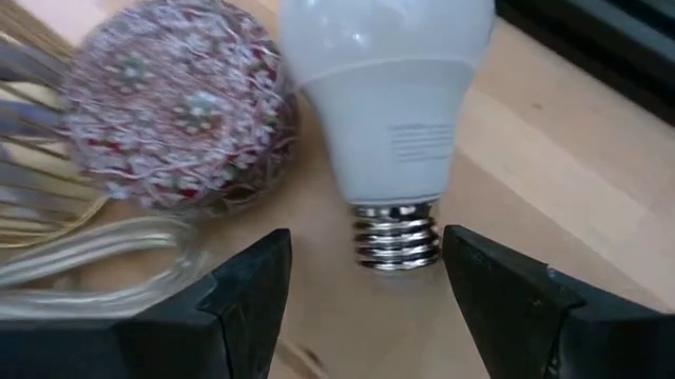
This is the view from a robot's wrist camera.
Packing a shelf left to right in the order shown in the photo, does the patterned round disc at pixel x=180, y=105 go in after or before the lightbulb at pixel x=389, y=95? -> before
Sweeping the patterned round disc at pixel x=180, y=105 closer to the lightbulb at pixel x=389, y=95: fingers go on which side of the patterned round disc at pixel x=180, y=105, right or left, in the camera view? -> left
